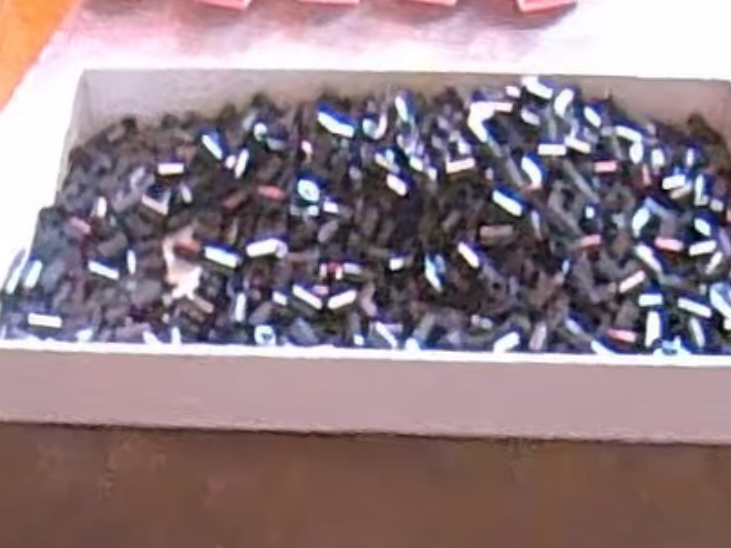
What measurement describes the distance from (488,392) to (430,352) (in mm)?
22

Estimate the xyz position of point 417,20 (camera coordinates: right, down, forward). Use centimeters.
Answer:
(2.8, -13.5, 60.0)

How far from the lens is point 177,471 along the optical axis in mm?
383

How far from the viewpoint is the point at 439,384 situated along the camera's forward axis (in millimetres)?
372

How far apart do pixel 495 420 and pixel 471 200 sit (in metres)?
0.09

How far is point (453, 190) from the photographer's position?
428 mm

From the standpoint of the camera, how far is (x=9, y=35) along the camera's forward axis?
0.64 meters

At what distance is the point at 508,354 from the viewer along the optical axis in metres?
0.37

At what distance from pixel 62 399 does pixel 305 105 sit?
0.565 ft

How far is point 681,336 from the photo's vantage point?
1.273ft

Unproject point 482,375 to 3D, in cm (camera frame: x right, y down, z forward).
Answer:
(3.7, 3.2, 36.9)

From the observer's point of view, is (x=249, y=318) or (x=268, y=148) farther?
(x=268, y=148)

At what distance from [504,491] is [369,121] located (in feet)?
0.55

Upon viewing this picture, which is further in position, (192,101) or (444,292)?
(192,101)

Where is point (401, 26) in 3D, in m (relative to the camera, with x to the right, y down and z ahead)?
(0.019, -0.131, 0.596)

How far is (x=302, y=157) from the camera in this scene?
45.7cm

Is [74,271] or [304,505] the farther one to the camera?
[74,271]

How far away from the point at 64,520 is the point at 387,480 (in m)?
0.11

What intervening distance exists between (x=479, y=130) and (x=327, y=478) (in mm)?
154

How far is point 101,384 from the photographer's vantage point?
0.38 metres

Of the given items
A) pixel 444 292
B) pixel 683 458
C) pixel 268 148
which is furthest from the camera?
pixel 268 148

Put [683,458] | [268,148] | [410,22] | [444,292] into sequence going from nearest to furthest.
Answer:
[683,458] → [444,292] → [268,148] → [410,22]

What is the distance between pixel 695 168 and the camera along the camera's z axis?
1.502 feet
